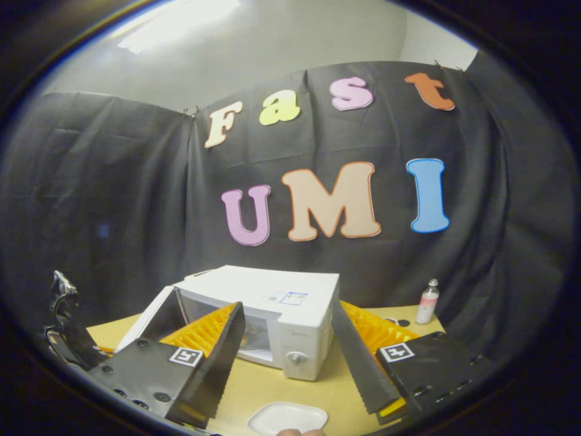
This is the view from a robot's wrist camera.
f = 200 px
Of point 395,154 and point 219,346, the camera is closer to point 219,346.
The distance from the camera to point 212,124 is 970 millimeters.
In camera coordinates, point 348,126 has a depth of 667 millimeters.
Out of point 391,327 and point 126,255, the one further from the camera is point 126,255.
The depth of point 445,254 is 543 millimeters.
